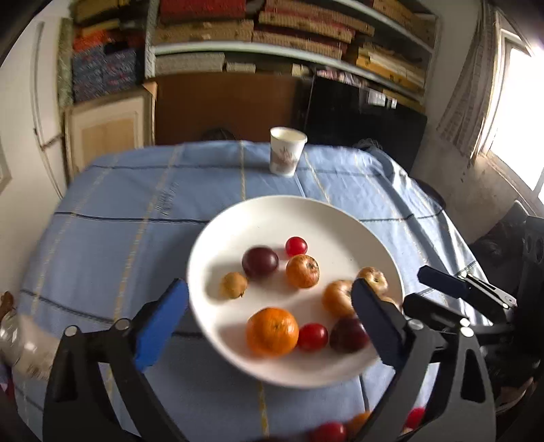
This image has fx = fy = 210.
How is the dark plum positioned relative to the camera? Give its x, y, z in mm, where the axes are x right, y down, z forward.
-10, 40, 221

